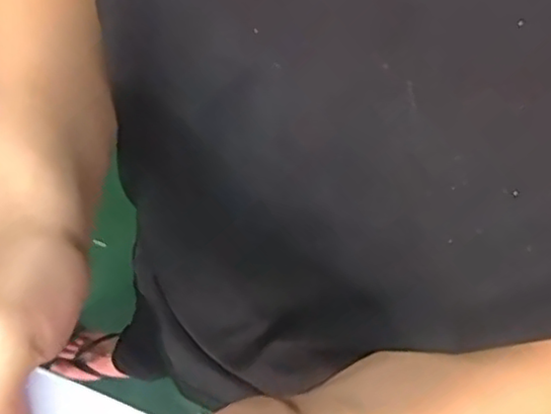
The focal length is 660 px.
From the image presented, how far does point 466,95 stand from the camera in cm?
21.7

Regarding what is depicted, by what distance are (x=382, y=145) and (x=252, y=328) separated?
19.1cm

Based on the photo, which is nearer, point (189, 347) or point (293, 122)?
point (293, 122)

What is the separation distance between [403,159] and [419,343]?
0.133 metres

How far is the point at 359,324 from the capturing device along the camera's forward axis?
14.10 inches

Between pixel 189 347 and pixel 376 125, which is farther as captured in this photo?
pixel 189 347

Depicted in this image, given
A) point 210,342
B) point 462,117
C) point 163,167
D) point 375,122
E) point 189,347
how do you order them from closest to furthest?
point 462,117, point 375,122, point 163,167, point 210,342, point 189,347

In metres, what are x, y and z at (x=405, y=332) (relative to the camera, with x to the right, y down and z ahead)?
(0.070, 0.067, 0.346)

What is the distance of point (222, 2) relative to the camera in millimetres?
252

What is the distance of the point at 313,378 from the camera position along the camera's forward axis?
15.22 inches

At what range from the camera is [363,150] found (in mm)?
262

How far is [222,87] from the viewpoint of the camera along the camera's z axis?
0.287m

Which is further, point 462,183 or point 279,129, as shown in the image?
point 279,129

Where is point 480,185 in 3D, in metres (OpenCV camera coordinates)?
(0.075, -0.008, 0.238)

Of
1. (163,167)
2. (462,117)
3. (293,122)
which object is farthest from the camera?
(163,167)

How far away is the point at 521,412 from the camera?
0.351 meters

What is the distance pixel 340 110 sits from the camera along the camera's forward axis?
0.254 metres

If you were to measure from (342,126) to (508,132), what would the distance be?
0.066 meters

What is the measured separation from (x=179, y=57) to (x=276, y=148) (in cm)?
5.6

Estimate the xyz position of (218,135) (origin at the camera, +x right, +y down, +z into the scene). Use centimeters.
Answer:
(-2.6, -3.3, 31.1)

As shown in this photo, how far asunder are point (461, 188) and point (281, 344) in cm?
18.0

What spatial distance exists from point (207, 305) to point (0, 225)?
0.570 feet

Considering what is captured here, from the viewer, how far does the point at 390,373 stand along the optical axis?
0.329 m
